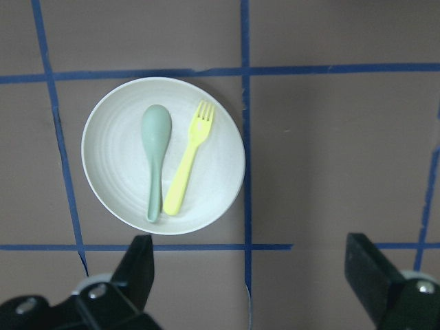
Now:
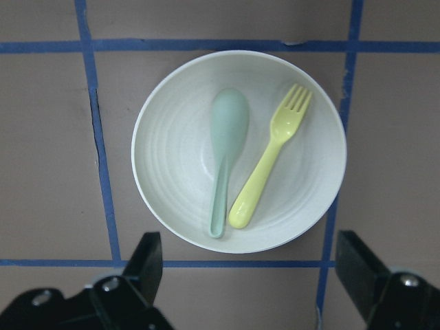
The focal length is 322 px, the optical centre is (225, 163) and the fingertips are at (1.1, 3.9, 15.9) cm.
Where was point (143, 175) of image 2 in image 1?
[93, 172]
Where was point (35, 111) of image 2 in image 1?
[13, 125]
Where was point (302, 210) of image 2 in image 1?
[219, 199]
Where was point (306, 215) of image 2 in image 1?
[222, 202]
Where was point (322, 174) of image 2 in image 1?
[232, 169]
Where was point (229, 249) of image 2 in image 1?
[163, 232]
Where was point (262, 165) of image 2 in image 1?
[184, 163]
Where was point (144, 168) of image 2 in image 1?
[94, 166]
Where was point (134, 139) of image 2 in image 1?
[83, 144]
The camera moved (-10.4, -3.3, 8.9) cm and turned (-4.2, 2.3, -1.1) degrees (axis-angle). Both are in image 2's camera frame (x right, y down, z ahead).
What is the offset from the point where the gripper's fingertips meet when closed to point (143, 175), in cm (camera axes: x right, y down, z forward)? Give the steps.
Same point in image 1: (93, 172)
Lens distortion: small
Without the rotation = (93, 172) rotated by (4.2, -2.3, 1.1) degrees = (78, 146)
Parallax in x = 78 − 143 = -65 px
Pixels from centre = 78 − 225 = -147 px
Depth = (focal length × move right − pixels from centre × move ahead) ÷ parallax = (322 × (-10.4) − (-147) × 8.9) ÷ (-65) = (-3348.8 − (-1308.3)) ÷ (-65) = -2040.5 ÷ (-65) = 31.4 cm
Right of the camera = (x − centre x) × depth ÷ focal length = (143 − 225) × 31.4 ÷ 322 = -8.0 cm
Down from the camera = (y − centre y) × depth ÷ focal length = (175 − 163) × 31.4 ÷ 322 = 1.2 cm
From the fingertips = (right, down, depth) − fingertips = (-8.0, 1.2, 31.4) − (1.1, 3.9, 15.9) = (-9.1, -2.7, 15.5) cm
Between the fingers? no
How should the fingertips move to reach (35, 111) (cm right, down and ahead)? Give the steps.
Same point in image 1: (13, 125)
Lens distortion: small
Without the rotation = (13, 125) rotated by (4.2, -2.3, 1.1) degrees = (-8, 95)
Parallax in x = -8 − 35 = -43 px
Pixels from centre = -8 − 225 = -233 px
Depth = (focal length × move right − pixels from centre × move ahead) ÷ parallax = (322 × (-10.4) − (-233) × 8.9) ÷ (-43) = (-3348.8 − (-2073.7)) ÷ (-43) = -1275.1 ÷ (-43) = 29.7 cm
Right of the camera = (x − centre x) × depth ÷ focal length = (35 − 225) × 29.7 ÷ 322 = -17.5 cm
Down from the camera = (y − centre y) × depth ÷ focal length = (111 − 163) × 29.7 ÷ 322 = -4.8 cm
From the fingertips = (right, down, depth) − fingertips = (-17.5, -4.8, 29.7) − (1.1, 3.9, 15.9) = (-18.6, -8.7, 13.8) cm
Between the fingers? no
